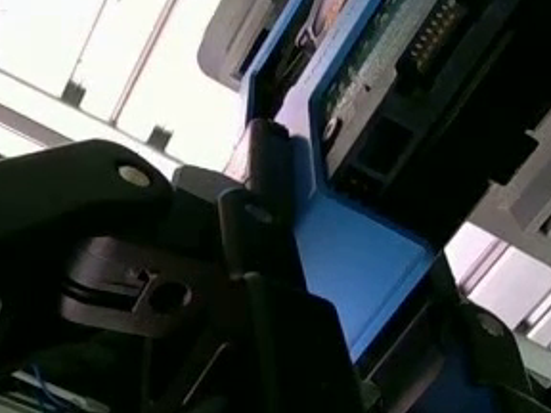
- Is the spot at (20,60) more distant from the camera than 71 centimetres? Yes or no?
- No.
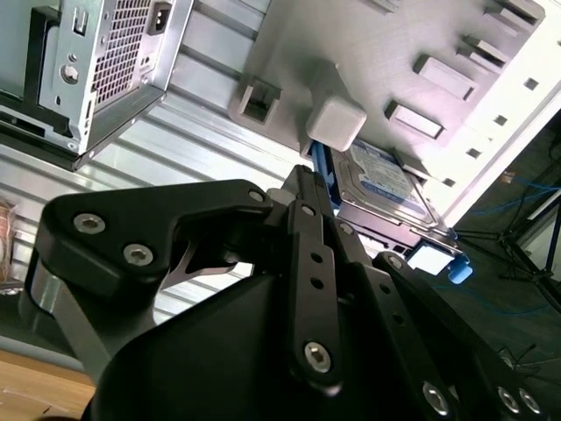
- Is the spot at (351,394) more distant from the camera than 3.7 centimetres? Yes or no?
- Yes.
